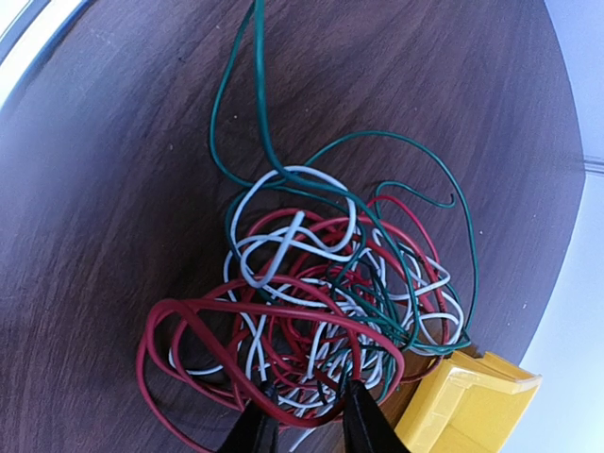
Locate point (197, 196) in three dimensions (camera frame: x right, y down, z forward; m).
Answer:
(-0.042, -0.011, 0.119)

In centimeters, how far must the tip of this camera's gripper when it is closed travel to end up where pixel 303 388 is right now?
4.9

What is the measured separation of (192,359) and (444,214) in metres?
0.180

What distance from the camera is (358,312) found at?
0.440 ft

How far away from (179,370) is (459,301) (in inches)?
8.69

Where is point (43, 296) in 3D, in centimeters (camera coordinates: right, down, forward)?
(-10.1, 2.8, 9.2)

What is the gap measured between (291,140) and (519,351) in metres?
0.537

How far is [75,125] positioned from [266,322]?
0.110m

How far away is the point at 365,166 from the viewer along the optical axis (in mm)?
161

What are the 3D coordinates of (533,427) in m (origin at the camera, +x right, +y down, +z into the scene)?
(0.417, 0.374, 0.401)

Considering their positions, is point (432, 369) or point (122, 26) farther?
point (432, 369)

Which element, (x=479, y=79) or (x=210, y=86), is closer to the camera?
(x=210, y=86)

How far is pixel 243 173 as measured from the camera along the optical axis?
12.8 cm

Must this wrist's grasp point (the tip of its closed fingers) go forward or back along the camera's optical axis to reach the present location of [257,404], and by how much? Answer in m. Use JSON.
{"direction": "back", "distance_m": 0.018}

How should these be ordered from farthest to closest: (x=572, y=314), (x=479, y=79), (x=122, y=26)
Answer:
1. (x=572, y=314)
2. (x=479, y=79)
3. (x=122, y=26)

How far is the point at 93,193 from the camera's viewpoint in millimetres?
98

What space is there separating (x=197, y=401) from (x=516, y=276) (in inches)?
14.17

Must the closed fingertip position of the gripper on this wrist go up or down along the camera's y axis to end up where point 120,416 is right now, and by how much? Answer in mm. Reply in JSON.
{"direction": "down", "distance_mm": 37}

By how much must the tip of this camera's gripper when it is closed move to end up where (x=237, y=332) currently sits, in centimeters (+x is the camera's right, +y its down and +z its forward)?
(-3.1, -0.8, 3.9)

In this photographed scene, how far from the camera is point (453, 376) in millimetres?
205

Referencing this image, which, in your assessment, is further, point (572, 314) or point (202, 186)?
point (572, 314)

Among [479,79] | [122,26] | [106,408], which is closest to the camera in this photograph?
[122,26]

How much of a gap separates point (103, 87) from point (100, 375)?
11.7 centimetres

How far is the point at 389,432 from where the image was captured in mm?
61

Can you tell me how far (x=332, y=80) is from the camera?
5.51 inches

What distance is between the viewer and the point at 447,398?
0.205 meters

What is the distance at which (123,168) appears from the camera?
10.2cm
